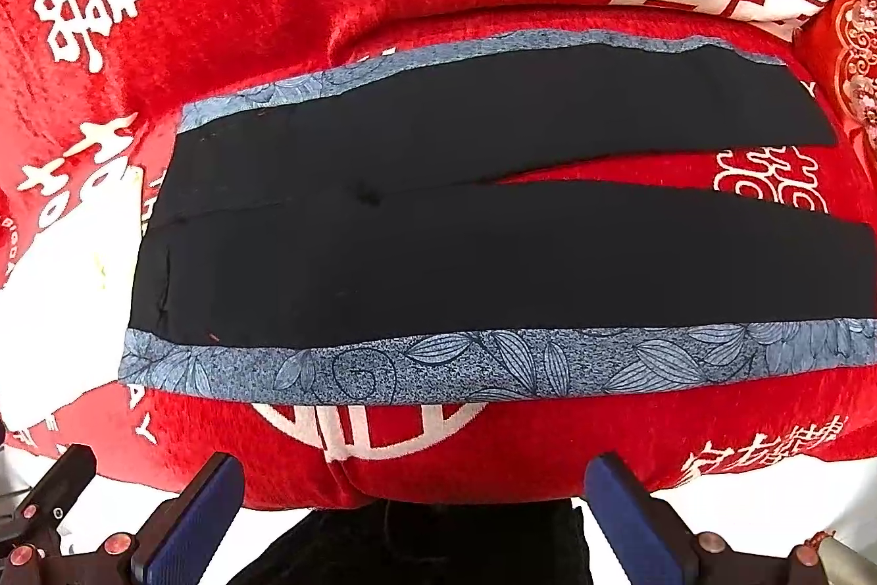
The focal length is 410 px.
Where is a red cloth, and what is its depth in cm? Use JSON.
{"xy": [216, 20], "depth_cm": 29.9}
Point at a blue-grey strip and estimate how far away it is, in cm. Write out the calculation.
Position in the image: (464, 364)
Edges: (500, 330), (501, 400)
Apparent span = sqrt((501 - 500)^2 + (400 - 330)^2) = 70 px
Real span ≈ 4.9 cm
Depth = focal length * real span / apparent span = 410 * 4.9 / 70 = 28.7 cm
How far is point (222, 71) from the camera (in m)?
0.38
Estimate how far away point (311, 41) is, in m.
0.36
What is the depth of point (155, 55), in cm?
31.8
